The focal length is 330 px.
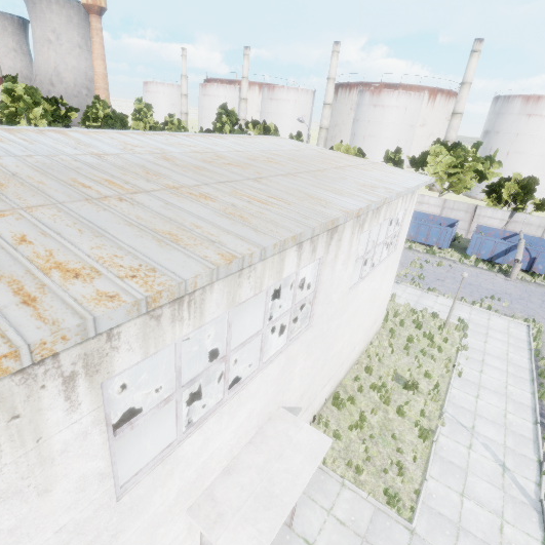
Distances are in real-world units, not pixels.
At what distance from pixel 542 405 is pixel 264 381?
1367 cm

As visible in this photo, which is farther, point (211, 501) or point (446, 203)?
point (446, 203)

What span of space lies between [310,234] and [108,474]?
4566 millimetres

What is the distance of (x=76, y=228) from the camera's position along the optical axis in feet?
13.6

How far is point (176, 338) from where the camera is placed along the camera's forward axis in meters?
4.39

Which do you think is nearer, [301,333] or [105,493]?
[105,493]

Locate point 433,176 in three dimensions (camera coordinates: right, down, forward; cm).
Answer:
(1896, -1145, 3877)

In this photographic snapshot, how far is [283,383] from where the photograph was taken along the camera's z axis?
27.4 feet

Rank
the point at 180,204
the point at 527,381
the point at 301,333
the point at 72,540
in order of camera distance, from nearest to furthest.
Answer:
the point at 72,540, the point at 180,204, the point at 301,333, the point at 527,381

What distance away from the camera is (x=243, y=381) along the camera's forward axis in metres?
6.62

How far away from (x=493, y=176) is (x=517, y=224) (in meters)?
6.16

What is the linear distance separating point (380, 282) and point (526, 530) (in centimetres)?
855

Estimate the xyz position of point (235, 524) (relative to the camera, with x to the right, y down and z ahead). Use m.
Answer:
(-0.67, 4.56, 6.10)

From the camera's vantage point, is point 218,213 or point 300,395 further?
point 300,395

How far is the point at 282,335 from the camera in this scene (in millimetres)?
16478

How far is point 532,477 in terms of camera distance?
11098mm

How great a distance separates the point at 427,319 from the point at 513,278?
492 inches

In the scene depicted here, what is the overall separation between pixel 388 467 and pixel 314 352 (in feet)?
15.7

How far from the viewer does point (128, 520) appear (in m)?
4.84

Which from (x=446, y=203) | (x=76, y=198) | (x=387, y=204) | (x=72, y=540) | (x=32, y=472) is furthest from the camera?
(x=446, y=203)

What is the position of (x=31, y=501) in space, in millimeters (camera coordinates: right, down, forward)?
(-2454, 2320, 3365)

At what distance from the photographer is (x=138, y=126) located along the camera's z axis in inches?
2400

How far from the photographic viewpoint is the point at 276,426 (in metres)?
8.10
